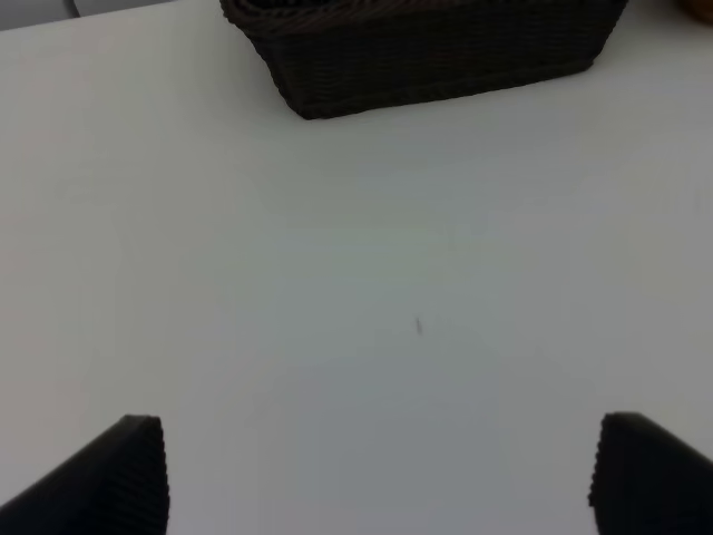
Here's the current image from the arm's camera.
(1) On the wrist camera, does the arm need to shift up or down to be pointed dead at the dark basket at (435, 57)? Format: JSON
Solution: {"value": "up"}
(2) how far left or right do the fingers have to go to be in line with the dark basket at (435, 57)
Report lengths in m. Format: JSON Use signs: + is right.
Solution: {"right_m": 0.048}
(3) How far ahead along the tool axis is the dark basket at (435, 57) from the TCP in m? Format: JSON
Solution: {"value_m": 0.390}
